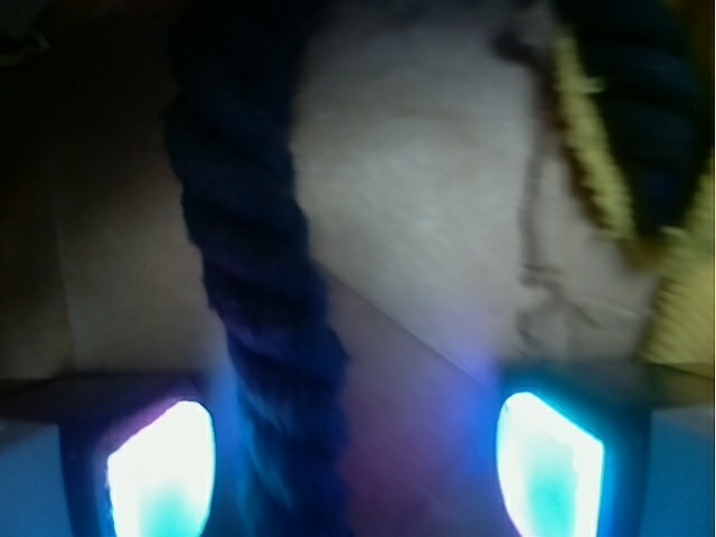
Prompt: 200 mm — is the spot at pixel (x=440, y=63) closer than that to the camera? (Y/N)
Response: Y

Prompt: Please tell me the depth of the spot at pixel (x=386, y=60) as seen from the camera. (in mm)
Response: About 73 mm from the camera.

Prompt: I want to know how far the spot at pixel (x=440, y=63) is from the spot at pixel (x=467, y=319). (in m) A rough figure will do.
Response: It comes to 0.05 m.

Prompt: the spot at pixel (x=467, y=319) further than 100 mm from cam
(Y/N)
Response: N

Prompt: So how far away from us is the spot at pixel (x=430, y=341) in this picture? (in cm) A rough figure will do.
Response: Maybe 8 cm.

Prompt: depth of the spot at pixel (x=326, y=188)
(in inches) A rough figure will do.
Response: Estimated at 3 in.

